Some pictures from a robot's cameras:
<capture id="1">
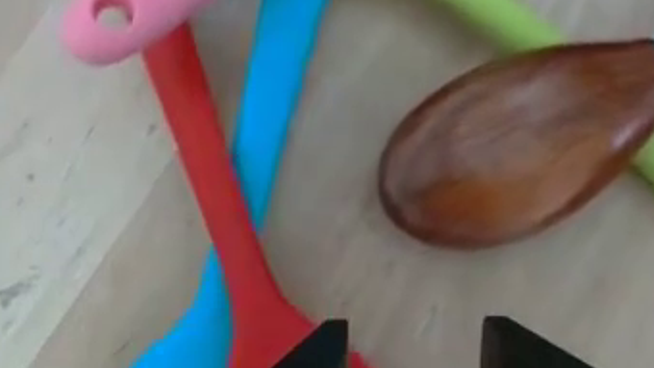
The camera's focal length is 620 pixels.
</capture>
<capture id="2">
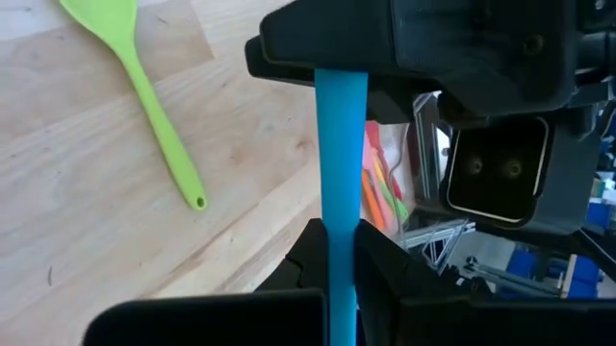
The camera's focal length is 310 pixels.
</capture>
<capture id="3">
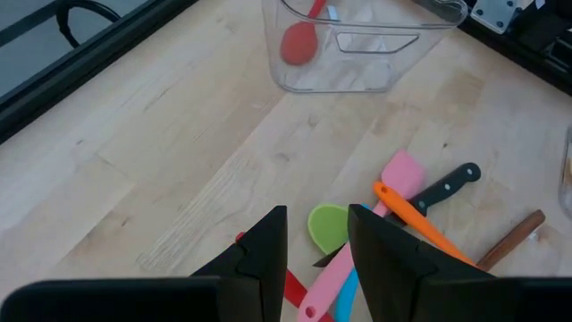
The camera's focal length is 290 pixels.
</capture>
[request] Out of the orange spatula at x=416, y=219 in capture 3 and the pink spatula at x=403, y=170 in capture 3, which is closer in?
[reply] orange spatula
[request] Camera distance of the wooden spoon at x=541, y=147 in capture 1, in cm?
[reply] 13.7
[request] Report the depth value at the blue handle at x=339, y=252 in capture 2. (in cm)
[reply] 8.0
